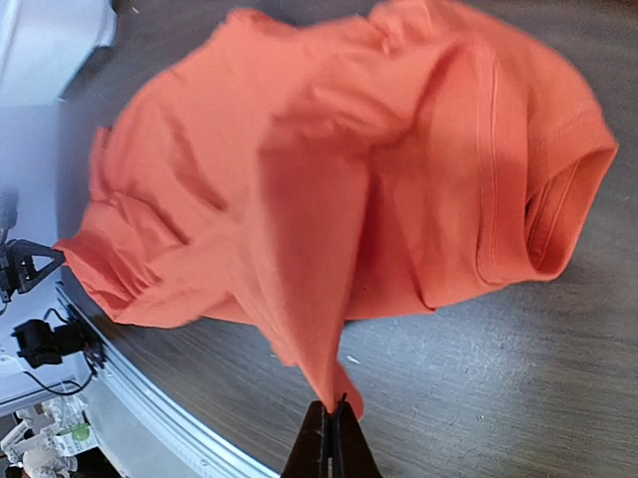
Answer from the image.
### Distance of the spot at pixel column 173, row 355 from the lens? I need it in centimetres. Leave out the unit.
36.6

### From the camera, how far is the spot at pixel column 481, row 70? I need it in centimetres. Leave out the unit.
14.4

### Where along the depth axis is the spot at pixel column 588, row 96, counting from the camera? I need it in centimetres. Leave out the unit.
13.1

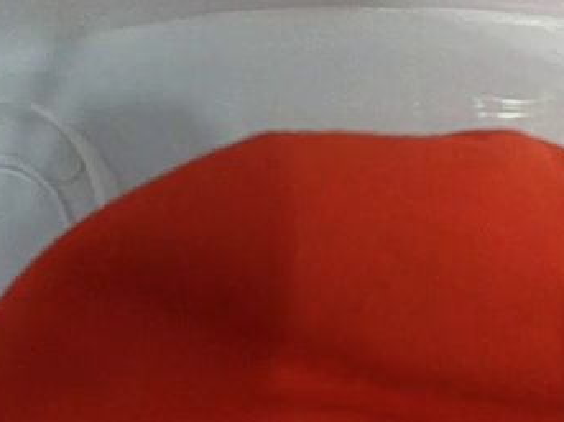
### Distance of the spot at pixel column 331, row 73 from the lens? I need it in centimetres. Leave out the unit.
10.4

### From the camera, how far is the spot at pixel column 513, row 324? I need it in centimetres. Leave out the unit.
6.4

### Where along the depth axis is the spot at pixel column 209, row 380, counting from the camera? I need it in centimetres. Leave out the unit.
6.7

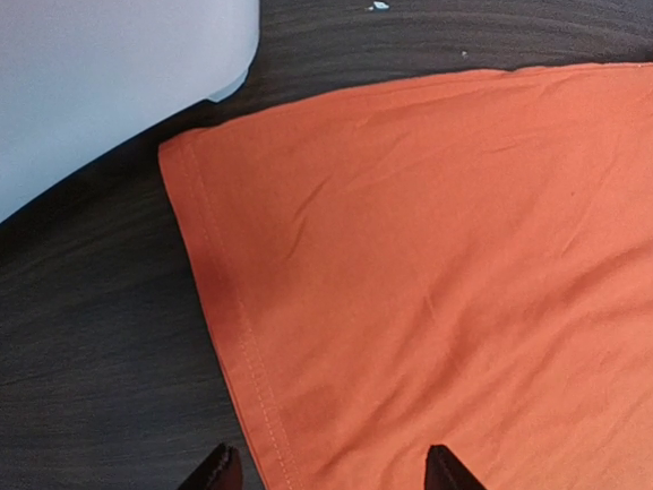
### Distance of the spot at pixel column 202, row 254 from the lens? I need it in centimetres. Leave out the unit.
17.5

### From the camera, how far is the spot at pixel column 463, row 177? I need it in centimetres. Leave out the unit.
18.4

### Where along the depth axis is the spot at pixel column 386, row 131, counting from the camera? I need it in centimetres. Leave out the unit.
18.3

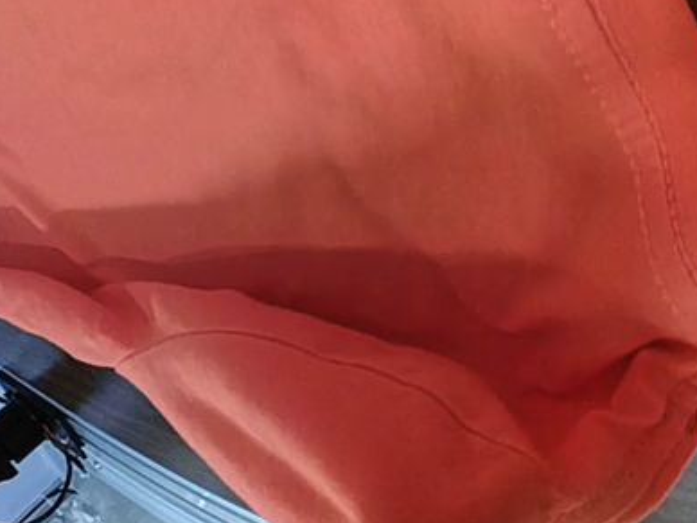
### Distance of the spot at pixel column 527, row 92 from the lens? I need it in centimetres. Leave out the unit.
12.2

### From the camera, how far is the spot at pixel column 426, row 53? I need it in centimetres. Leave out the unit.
13.2

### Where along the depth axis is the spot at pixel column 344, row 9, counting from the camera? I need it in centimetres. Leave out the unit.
13.9

